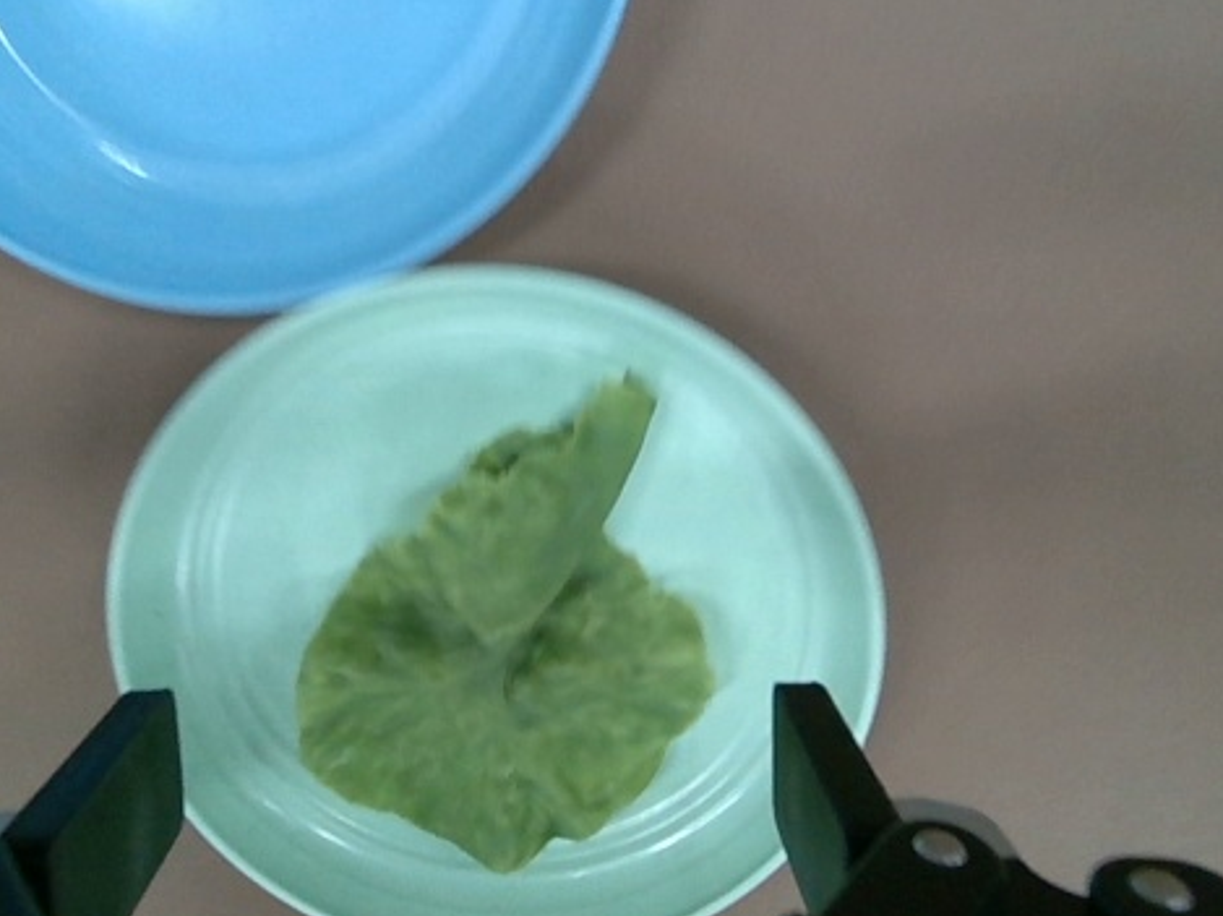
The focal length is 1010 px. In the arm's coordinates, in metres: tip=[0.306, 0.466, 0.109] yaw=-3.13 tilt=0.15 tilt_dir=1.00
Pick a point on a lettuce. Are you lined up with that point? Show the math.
Lettuce: pixel (501, 682)
Going straight down, the gripper lands at: (532, 467)
Error right in the picture ≈ -0.009 m
Error up in the picture ≈ -0.060 m
Picture right, in the arm's axes = (cos(yaw), sin(yaw)) = (cos(-3.13), sin(-3.13)) = (-1.000, -0.012)
Picture up, in the arm's axes = (-sin(yaw), cos(yaw)) = (0.012, -1.000)
Move = error right · picture right + error up · picture up = -0.009 · (-1.000, -0.012) + (-0.060) · (0.012, -1.000) = (0.008, 0.060) m
Goal = tip + move = (0.306, 0.466) + (0.008, 0.060) = (0.314, 0.526) m
Distance to move = √(0.008² + 0.060²) = 0.061 m
Lined up (within 0.02 m)? 0.061 ≥ 0.02, so no
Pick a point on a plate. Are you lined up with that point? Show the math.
Plate: pixel (230, 515)
Going straight down, the gripper lands at: (532, 467)
Error right in the picture ≈ -0.083 m
Error up in the picture ≈ -0.016 m
Picture right, in the arm's axes = (cos(yaw), sin(yaw)) = (cos(-3.13), sin(-3.13)) = (-1.000, -0.012)
Picture up, in the arm's axes = (-sin(yaw), cos(yaw)) = (0.012, -1.000)
Move = error right · picture right + error up · picture up = -0.083 · (-1.000, -0.012) + (-0.016) · (0.012, -1.000) = (0.083, 0.017) m
Goal = tip + move = (0.306, 0.466) + (0.083, 0.017) = (0.389, 0.483) m
Distance to move = √(0.083² + 0.017²) = 0.085 m
Lined up (within 0.02 m)? 0.085 ≥ 0.02, so no
